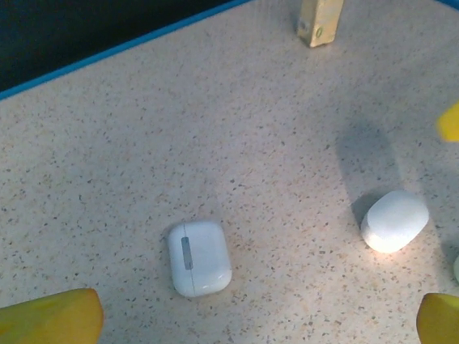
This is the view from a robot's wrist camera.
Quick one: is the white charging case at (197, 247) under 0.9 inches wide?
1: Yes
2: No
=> 2
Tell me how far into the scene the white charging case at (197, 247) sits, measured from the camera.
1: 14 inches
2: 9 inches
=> 2
